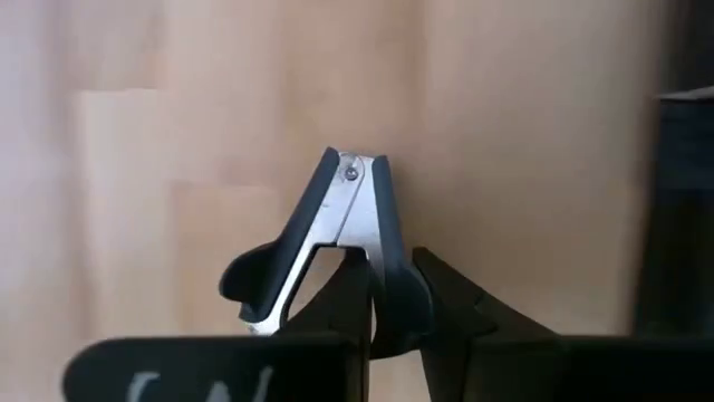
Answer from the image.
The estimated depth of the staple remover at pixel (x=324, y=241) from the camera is 9 centimetres.
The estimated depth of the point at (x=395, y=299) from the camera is 9 centimetres.
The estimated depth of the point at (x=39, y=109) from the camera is 15 centimetres.
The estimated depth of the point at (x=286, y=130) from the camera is 12 centimetres.
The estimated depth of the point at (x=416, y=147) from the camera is 11 centimetres.
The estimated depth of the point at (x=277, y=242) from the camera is 10 centimetres.
